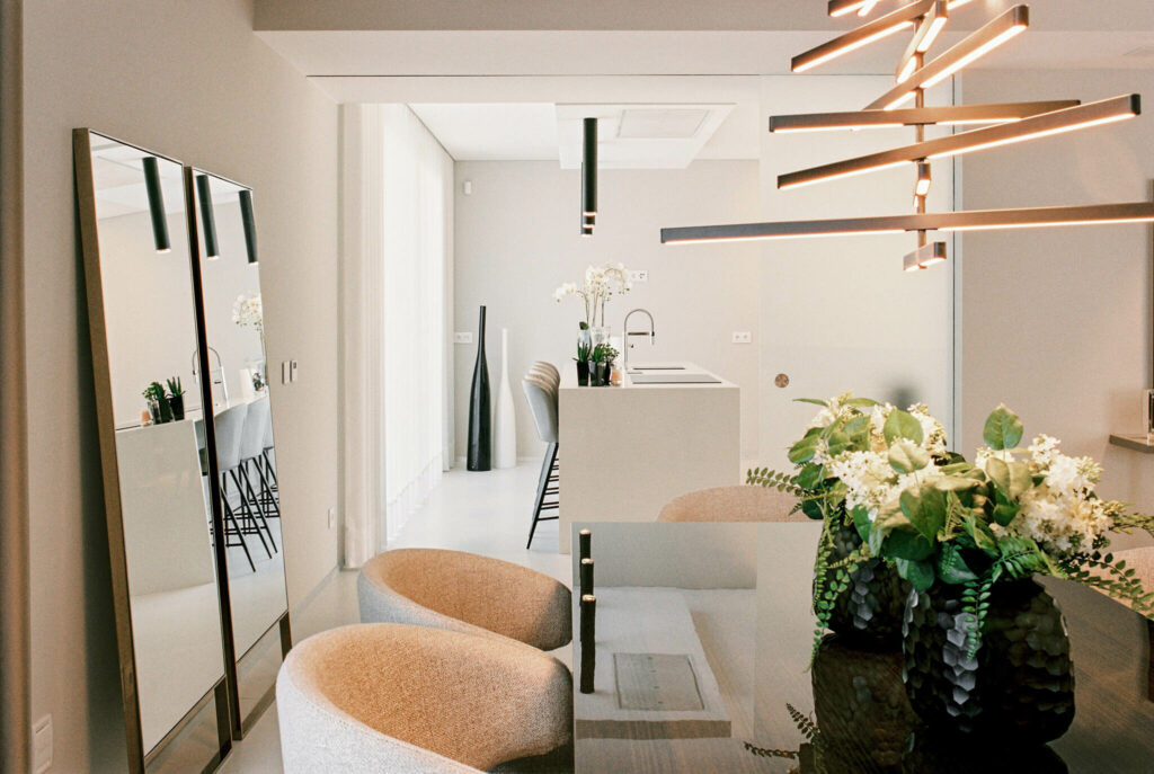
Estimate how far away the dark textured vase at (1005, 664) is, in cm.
116.3
